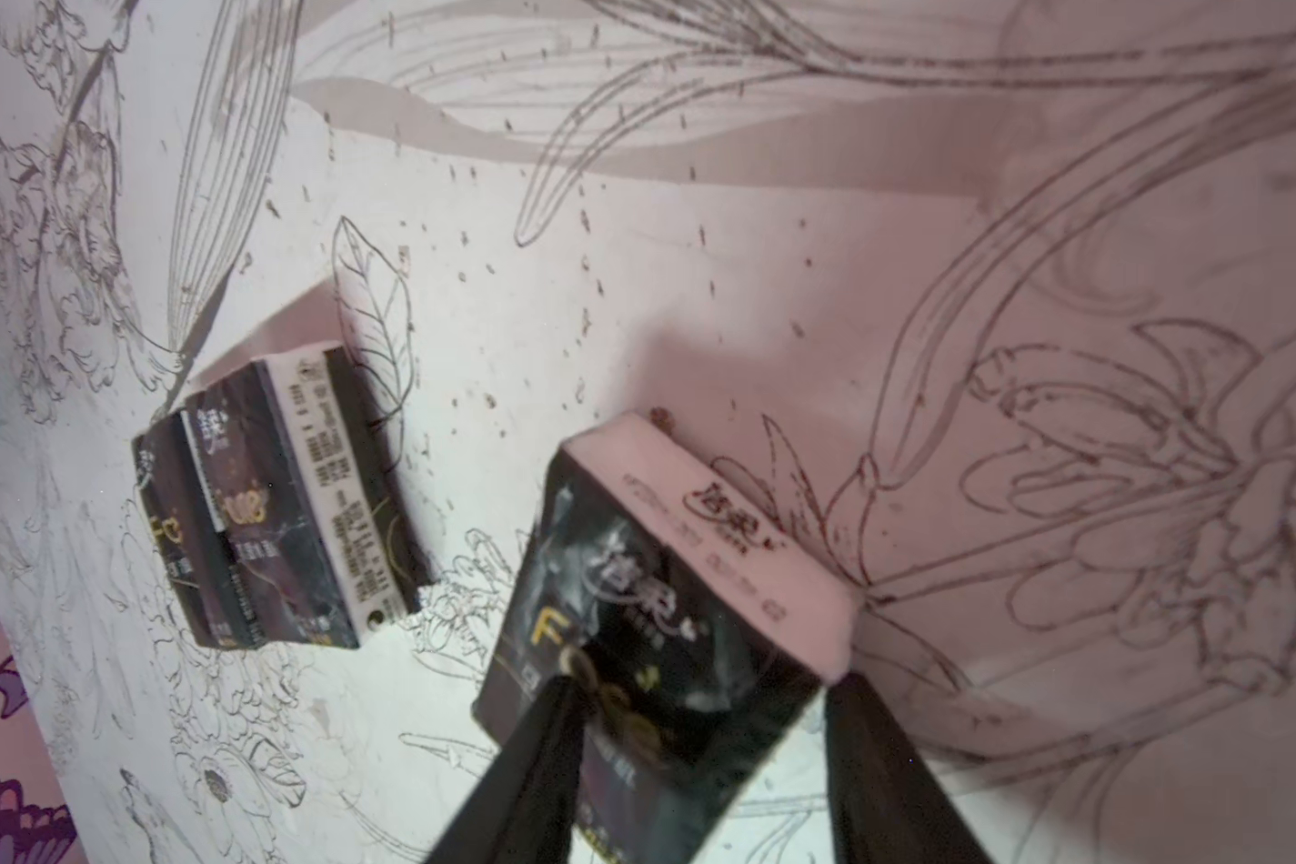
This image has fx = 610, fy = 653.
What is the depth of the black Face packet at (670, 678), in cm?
8.1
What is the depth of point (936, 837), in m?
0.064
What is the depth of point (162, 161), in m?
0.183
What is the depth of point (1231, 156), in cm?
6.4
